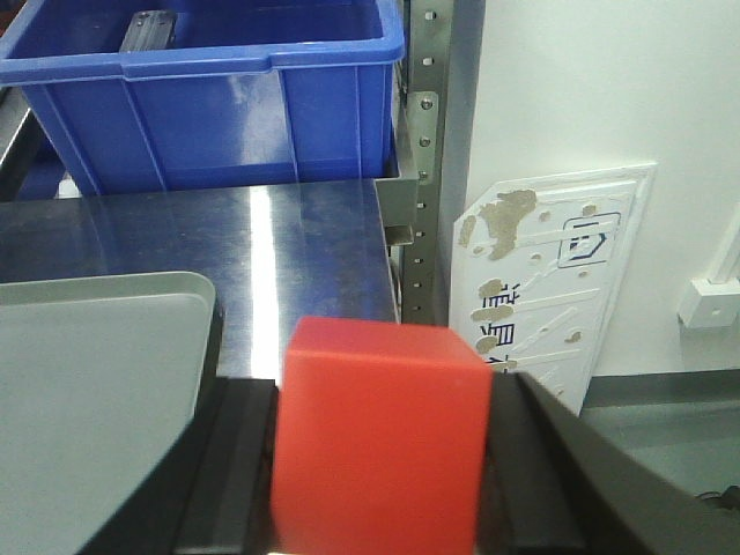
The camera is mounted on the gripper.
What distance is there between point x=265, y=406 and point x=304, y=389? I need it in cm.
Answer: 1.3 centimeters
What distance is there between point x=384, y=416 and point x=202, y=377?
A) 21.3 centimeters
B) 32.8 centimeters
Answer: B
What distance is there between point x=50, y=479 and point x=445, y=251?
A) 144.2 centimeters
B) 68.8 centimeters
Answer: B
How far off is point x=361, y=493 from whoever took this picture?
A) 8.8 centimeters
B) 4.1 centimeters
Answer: A
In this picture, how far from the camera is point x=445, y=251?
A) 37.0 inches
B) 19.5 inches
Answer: A
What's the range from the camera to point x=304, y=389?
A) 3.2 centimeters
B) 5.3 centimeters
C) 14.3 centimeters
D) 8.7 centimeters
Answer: D
